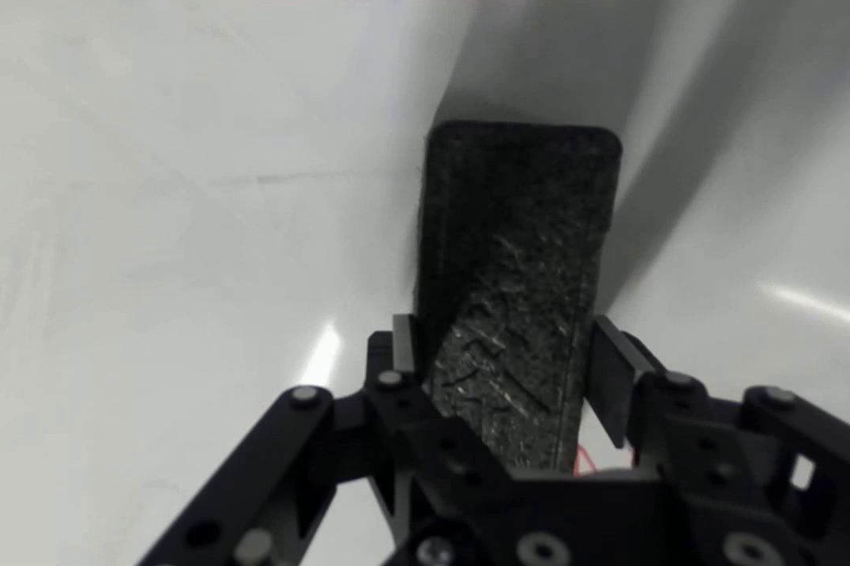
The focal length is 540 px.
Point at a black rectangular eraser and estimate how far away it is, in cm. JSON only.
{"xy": [510, 281], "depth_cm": 14.8}
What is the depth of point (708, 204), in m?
0.170
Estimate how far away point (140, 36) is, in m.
0.159
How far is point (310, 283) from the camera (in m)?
0.178
